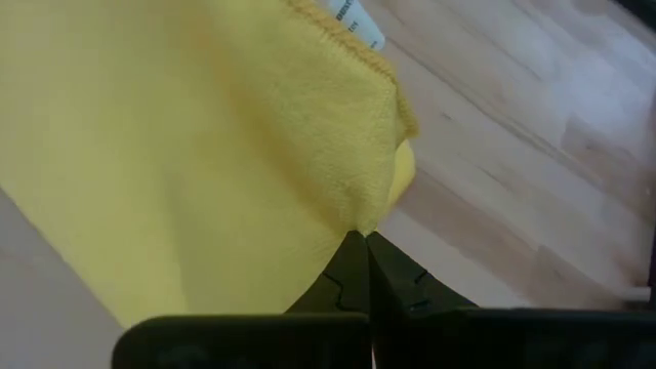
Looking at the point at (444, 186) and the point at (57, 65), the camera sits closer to the point at (57, 65).
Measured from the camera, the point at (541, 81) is 288 mm away.
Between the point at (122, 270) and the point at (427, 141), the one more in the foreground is the point at (122, 270).
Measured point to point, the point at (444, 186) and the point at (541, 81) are 152 mm apart.
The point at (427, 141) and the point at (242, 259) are 150 mm apart.
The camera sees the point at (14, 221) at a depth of 156 mm.
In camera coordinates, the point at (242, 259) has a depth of 164 mm.
